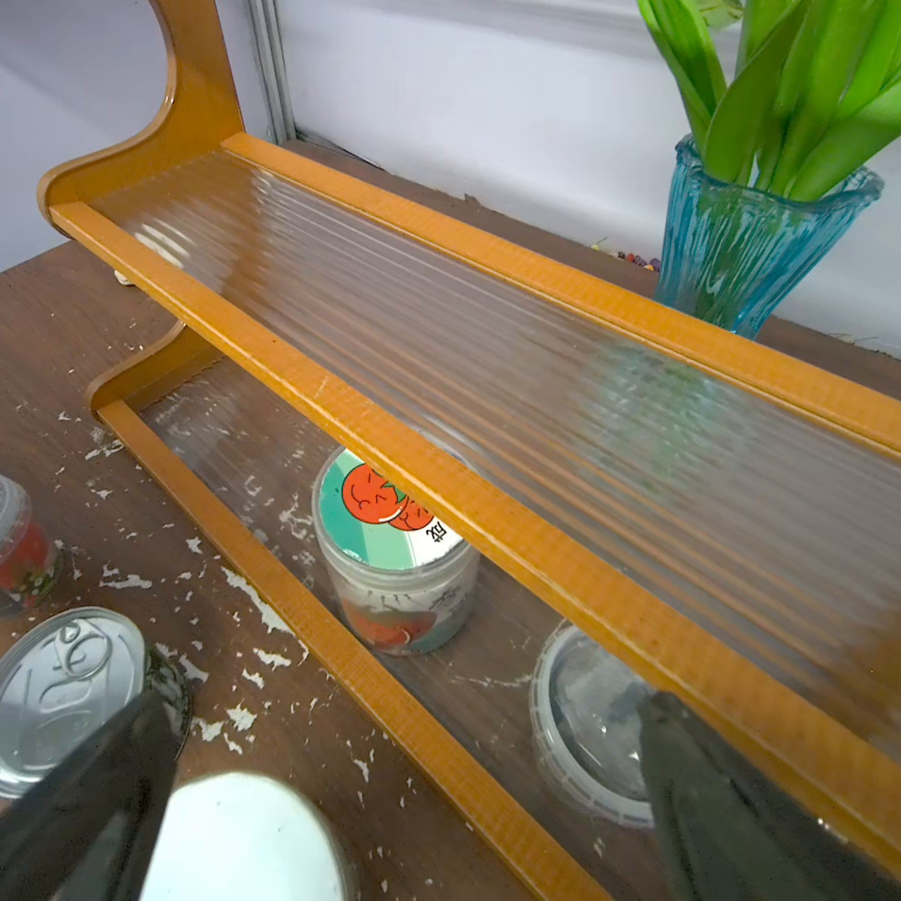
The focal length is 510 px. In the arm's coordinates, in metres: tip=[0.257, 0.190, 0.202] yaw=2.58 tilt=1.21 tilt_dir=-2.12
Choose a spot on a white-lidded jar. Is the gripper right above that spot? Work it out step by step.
White-lidded jar: pixel (403, 568)
Going straight down, the gripper lands at: (412, 852)
Gap right in the picture ≈ -0.002 m
Gap up in the picture ≈ 0.079 m
Picture right, in the arm's axes = (cos(yaw), sin(yaw)) = (cos(2.58), sin(2.58)) = (-0.846, 0.533)
Picture up, in the arm's axes = (-sin(yaw), cos(yaw)) = (-0.533, -0.846)
Move = gap right × picture right + gap up × picture up = -0.002 × (-0.846, 0.533) + 0.079 × (-0.533, -0.846) = (-0.040, -0.068) m
New position = tip + move = (0.257, 0.190) + (-0.040, -0.068) = (0.217, 0.122) m
Distance to move = √((-0.040)² + (-0.068)²) = 0.079 m
Lined up (within 0.02 m)? 0.079 ≥ 0.02, so no
